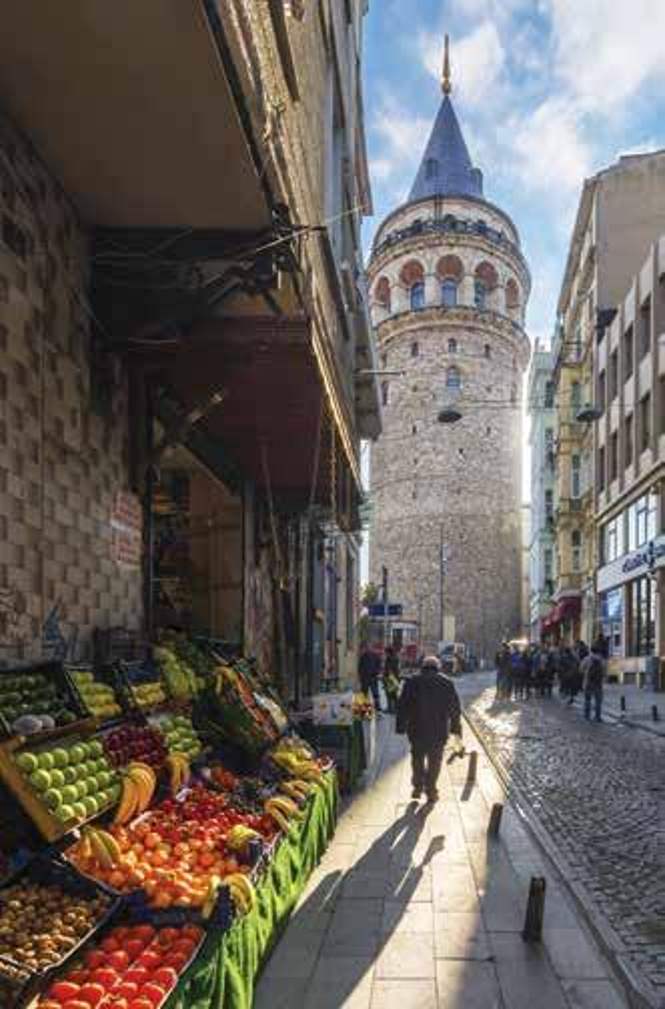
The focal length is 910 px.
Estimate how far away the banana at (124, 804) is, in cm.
527.5
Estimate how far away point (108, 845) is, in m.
4.717
